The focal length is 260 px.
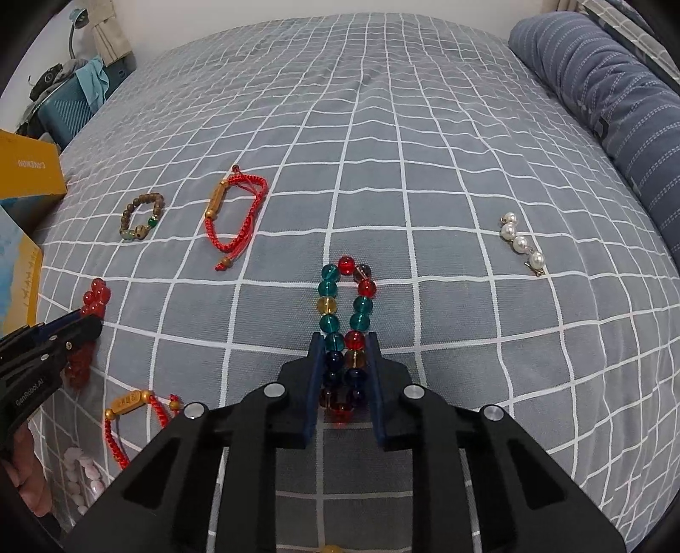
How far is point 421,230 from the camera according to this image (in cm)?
16.0

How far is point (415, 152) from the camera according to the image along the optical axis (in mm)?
209

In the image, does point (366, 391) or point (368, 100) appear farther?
point (368, 100)

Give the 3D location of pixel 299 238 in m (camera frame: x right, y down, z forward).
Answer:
(-0.029, -0.024, 0.159)

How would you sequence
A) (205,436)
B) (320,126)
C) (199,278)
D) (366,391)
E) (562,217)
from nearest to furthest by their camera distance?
1. (205,436)
2. (366,391)
3. (199,278)
4. (562,217)
5. (320,126)

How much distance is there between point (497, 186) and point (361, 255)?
0.14m

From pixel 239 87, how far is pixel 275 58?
18.6cm

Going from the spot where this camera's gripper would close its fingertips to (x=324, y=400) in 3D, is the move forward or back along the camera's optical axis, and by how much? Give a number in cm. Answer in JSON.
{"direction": "back", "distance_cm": 1.9}

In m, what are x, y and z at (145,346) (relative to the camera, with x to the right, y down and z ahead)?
(-0.124, 0.042, 0.121)

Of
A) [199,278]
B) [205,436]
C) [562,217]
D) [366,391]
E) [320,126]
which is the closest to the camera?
[205,436]

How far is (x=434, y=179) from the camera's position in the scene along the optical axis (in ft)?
0.62

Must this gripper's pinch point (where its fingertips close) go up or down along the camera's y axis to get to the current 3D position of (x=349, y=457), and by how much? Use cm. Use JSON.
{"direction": "down", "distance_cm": 4.6}

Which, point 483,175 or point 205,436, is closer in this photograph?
point 205,436

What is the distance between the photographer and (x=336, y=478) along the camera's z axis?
0.313ft

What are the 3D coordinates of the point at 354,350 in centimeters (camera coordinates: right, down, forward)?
(0.3, 3.4, 11.9)

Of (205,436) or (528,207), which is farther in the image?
(528,207)

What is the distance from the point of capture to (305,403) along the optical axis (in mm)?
73

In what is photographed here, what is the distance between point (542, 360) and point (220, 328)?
18.5 centimetres

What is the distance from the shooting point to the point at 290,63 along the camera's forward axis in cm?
38.6

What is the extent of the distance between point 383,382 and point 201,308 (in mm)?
111

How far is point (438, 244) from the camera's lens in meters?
0.15

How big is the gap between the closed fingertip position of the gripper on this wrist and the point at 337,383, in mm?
21

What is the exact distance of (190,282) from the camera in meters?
0.14

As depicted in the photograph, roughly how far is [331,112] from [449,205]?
185 mm

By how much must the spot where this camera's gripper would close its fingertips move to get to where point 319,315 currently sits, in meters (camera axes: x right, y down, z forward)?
(-0.015, -0.017, 0.005)

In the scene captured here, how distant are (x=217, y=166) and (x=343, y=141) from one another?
0.398ft

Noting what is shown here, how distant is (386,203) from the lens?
0.17 metres
